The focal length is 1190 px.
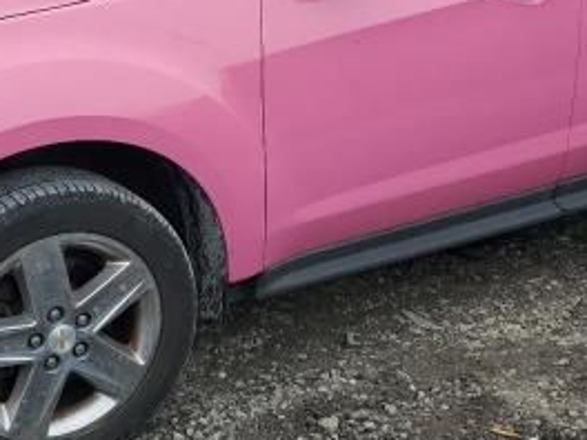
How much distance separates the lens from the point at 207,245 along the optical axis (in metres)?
3.25

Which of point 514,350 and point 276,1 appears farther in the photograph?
point 514,350

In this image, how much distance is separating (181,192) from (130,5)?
553mm

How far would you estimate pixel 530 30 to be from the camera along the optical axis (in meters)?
3.61

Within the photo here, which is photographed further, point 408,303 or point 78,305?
point 408,303

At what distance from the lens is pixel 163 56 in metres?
2.97

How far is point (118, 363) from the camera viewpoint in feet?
10.2

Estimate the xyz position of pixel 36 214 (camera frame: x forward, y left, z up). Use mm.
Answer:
(2818, 613, 13)

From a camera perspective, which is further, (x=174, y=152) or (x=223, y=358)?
(x=223, y=358)

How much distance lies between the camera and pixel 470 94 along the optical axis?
355 centimetres

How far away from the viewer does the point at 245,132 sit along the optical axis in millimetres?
3130

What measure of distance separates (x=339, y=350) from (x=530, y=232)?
129 cm

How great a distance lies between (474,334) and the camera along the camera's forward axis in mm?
3898

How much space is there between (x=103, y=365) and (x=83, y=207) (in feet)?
1.46

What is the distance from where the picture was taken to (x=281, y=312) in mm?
4048

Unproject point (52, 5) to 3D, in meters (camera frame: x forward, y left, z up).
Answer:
(2.87, 0.59, 0.53)

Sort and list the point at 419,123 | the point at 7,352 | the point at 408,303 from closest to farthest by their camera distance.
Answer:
the point at 7,352 < the point at 419,123 < the point at 408,303

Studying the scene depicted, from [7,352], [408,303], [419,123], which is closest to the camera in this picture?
[7,352]

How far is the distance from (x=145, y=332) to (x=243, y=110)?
0.64 m

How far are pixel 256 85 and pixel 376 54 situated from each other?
391 mm

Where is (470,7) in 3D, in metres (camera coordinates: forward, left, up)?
(3.46, -0.52, 0.62)

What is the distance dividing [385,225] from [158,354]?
83 centimetres

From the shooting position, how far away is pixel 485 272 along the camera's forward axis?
14.3ft
